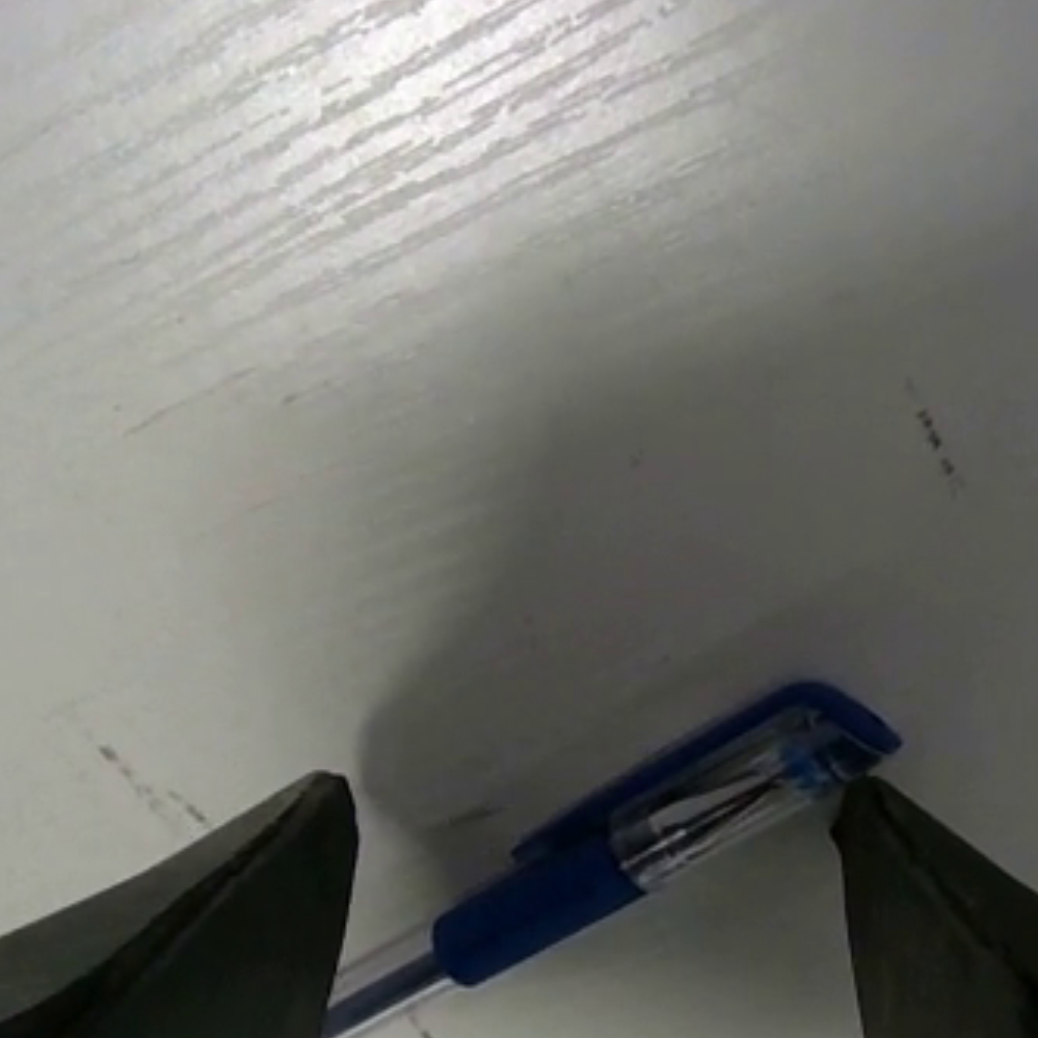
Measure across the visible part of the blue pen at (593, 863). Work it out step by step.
Real size: about 1.4 cm
Edges: (564, 811), (618, 909)
Size in pixels = sqrt((618 - 564)^2 + (909 - 811)^2) = 112 px
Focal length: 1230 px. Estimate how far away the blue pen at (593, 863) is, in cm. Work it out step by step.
Depth = focal length * real size / size in pixels = 1230 * 1.4 / 112 = 15.4 cm
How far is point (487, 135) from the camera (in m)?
0.12
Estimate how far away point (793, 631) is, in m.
0.14
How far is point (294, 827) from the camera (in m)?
0.13
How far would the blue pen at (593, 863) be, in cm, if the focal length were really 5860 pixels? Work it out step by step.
Depth = focal length * real size / size in pixels = 5860 * 1.4 / 112 = 73.2 cm
